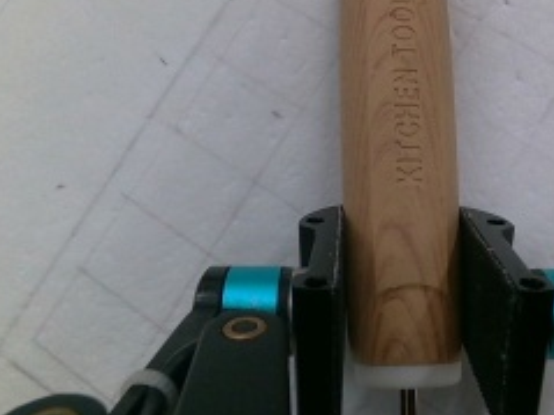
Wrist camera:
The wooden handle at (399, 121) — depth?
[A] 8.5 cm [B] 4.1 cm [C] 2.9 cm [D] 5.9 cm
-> A
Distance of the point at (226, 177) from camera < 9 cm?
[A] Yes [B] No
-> B
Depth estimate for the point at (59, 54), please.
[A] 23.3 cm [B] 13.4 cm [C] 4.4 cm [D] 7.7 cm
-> B
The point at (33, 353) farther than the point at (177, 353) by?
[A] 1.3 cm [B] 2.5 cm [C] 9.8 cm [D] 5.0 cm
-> D
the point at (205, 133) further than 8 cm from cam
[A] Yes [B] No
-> A
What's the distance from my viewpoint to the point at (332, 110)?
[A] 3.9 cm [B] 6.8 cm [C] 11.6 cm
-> C
